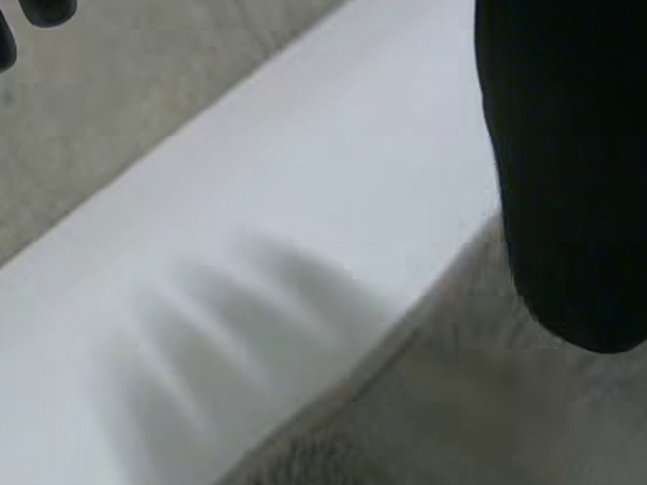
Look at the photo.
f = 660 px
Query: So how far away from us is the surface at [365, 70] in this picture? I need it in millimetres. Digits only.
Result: 429
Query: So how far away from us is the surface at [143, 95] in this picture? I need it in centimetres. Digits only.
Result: 51.9
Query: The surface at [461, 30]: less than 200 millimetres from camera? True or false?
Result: false
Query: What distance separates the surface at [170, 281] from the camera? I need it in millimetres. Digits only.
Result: 330
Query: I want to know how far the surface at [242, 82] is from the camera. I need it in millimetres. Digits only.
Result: 554
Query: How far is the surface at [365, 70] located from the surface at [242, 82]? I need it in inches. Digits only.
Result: 6.3
